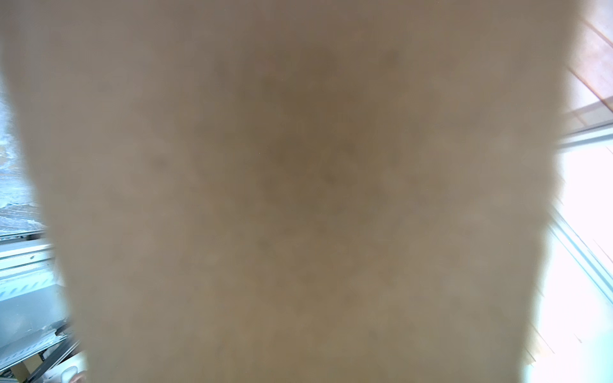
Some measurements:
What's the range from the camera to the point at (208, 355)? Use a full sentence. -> The z-distance from the camera to the point at (208, 355) is 8.6 cm.
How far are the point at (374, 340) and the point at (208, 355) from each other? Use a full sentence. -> The actual distance between the point at (374, 340) and the point at (208, 355) is close to 6.7 cm.
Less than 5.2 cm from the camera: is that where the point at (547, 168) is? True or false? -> false
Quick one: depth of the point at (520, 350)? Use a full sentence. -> The point at (520, 350) appears at a camera distance of 8.8 cm.
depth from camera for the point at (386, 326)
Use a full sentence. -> From the look of it, the point at (386, 326) is 8.7 cm from the camera.
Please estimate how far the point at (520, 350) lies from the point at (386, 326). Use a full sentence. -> Measured in 3D, the distance from the point at (520, 350) to the point at (386, 326) is 5.6 cm.
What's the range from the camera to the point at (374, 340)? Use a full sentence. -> Along the camera's viewing axis, the point at (374, 340) is 8.7 cm out.
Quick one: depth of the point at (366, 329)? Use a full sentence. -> From where the picture was taken, the point at (366, 329) is about 8.7 cm away.
